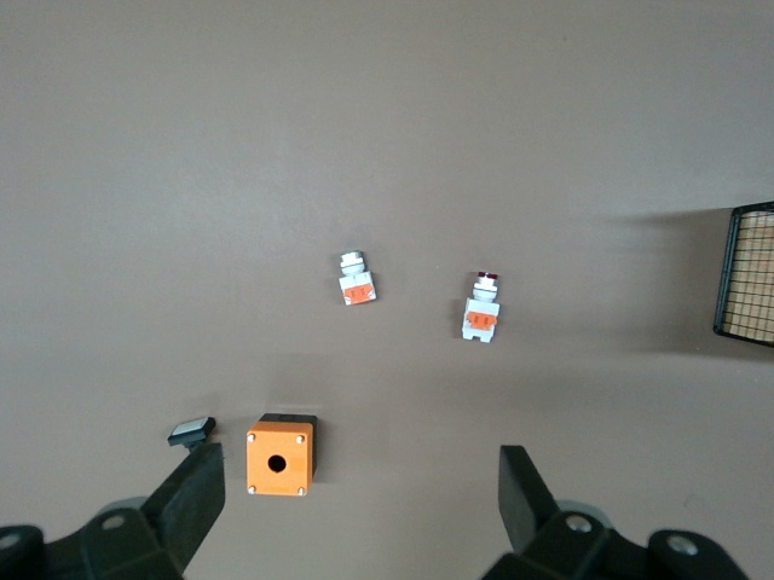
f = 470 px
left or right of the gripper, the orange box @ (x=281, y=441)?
Left

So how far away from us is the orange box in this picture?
545 mm

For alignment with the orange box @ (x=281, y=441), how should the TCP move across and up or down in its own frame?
Left: 118 mm; down: 141 mm

